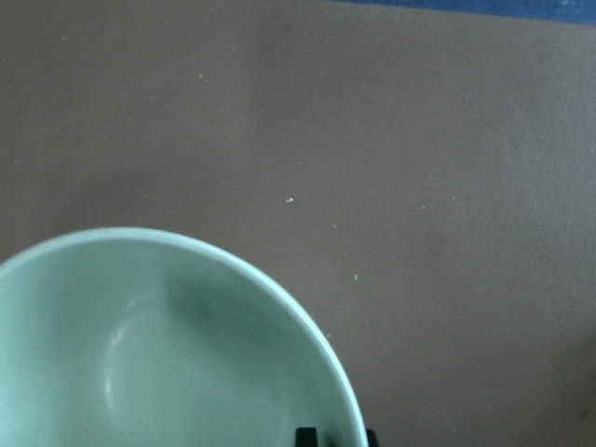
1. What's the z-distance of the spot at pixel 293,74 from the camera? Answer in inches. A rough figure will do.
7
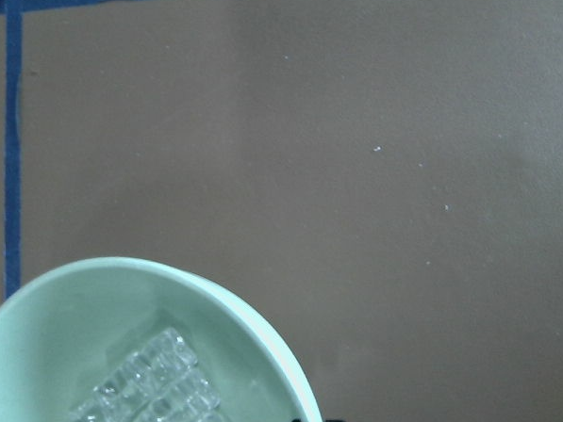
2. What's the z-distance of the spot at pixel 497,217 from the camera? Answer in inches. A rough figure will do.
7
